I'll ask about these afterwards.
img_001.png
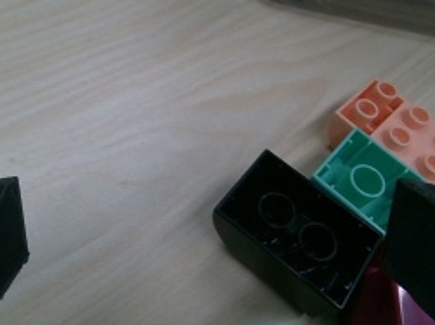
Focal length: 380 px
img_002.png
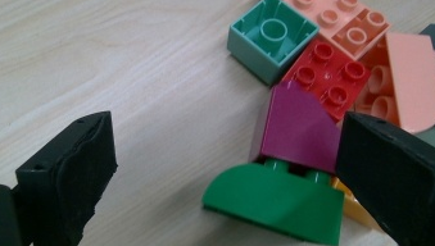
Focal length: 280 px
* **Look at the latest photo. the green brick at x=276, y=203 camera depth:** 9.8 centimeters
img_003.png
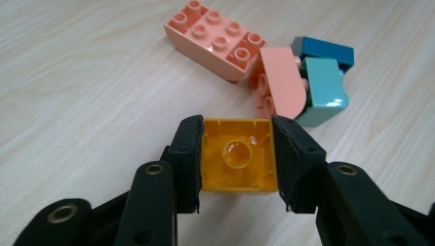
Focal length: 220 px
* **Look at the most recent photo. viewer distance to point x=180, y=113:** 14.4 centimeters
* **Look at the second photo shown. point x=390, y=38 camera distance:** 12.5 centimeters
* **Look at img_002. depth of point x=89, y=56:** 15.0 centimeters
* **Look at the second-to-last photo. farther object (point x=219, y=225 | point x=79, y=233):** point x=219, y=225
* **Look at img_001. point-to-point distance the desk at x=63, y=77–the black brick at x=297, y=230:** 11.7 centimeters
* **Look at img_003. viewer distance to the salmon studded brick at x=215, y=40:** 14.2 centimeters
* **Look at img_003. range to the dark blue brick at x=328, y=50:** 13.3 centimeters
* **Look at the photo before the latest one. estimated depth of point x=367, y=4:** 17.2 centimeters
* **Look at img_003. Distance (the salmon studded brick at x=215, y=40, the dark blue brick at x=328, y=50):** 6.9 centimeters
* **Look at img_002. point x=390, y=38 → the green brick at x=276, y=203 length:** 9.0 centimeters
